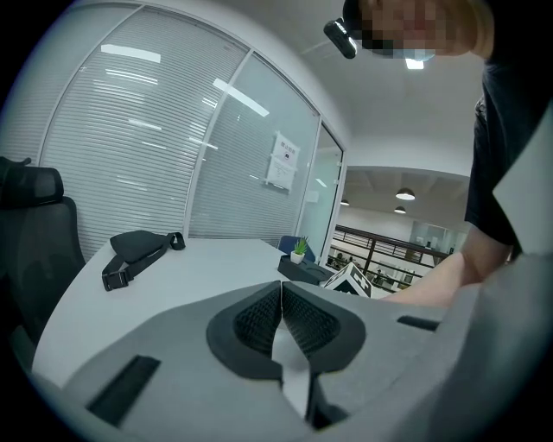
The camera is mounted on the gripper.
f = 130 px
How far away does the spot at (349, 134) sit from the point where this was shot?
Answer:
About 191.7 cm
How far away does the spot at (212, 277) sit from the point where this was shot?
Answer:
About 42.7 cm
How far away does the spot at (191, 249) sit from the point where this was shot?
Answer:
About 59.2 cm
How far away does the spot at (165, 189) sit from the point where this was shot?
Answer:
About 58.9 cm
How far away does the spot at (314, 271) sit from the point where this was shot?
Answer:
About 51.3 cm
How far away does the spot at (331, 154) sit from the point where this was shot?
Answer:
About 175.5 cm
